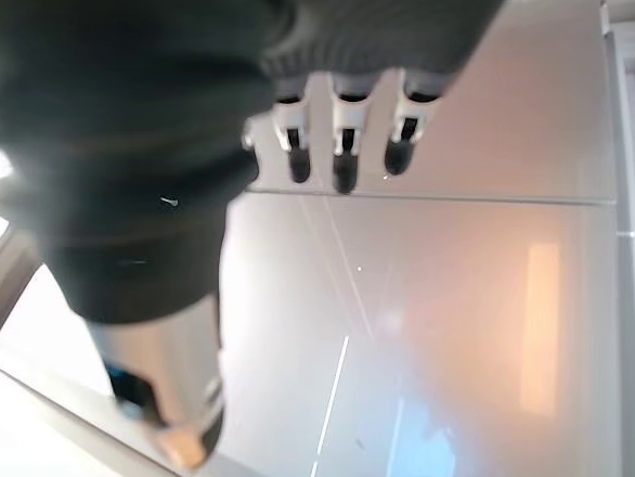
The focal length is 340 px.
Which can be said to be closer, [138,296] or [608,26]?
[138,296]

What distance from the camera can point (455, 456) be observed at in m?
0.32

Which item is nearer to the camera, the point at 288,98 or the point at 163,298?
the point at 163,298

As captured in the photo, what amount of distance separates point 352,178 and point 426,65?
11.7 centimetres

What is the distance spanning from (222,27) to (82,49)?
0.02m

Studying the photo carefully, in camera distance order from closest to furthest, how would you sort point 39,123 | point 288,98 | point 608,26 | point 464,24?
point 39,123
point 464,24
point 288,98
point 608,26

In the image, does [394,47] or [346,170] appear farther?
[346,170]

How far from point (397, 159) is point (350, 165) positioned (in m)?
0.03

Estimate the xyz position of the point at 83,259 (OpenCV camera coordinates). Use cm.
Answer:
(-4.1, 0.4, 5.9)

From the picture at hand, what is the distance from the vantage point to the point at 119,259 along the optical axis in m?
0.06

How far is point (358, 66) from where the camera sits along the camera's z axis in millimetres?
76

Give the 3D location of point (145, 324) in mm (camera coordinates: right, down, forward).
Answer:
(-35, 17, 66)

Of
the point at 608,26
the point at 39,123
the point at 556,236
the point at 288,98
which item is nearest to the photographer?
the point at 39,123

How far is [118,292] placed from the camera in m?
0.06

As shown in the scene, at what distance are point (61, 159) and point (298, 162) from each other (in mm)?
139

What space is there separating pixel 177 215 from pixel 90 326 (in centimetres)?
3.1

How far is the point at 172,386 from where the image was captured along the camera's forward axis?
0.243 ft

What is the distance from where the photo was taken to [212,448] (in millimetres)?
90

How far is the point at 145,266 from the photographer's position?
6.2 cm

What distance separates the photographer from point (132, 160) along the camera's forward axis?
0.179ft

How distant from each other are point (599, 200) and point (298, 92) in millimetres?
454

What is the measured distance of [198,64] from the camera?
0.05 m

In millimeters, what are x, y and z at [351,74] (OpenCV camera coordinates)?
(7, -36, 79)
